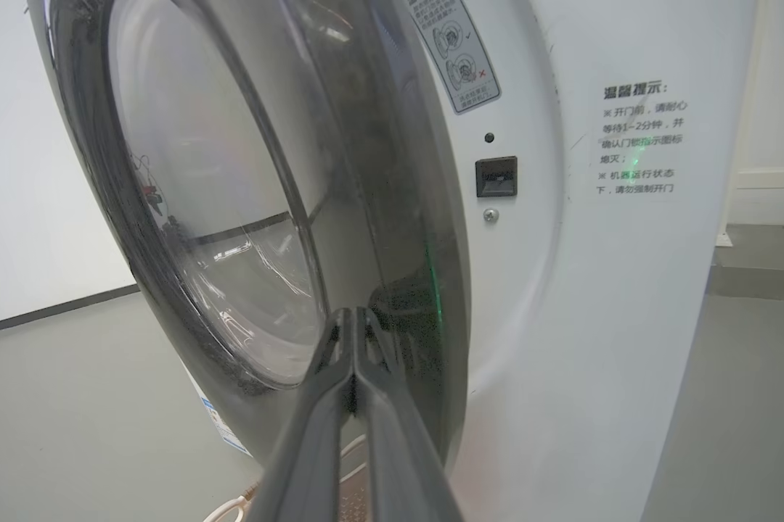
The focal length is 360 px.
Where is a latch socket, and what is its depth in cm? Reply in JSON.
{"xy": [496, 176], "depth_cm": 20.7}
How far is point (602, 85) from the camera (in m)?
0.150
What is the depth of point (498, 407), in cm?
26.8
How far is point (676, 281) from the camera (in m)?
0.165
